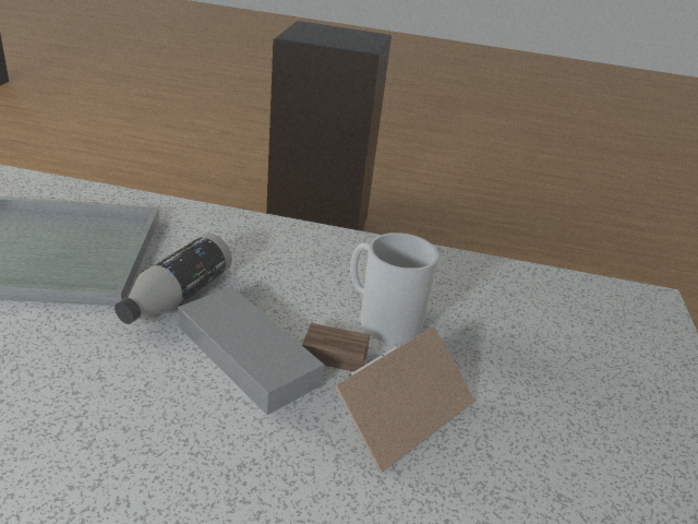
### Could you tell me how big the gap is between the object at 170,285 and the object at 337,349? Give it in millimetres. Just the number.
161

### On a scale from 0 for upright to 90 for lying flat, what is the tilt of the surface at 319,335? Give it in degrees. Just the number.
90

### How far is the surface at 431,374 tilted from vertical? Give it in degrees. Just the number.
50

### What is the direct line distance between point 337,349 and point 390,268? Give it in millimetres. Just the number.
118

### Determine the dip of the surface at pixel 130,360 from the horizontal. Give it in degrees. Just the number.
0

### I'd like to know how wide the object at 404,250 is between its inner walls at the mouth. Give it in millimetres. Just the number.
81

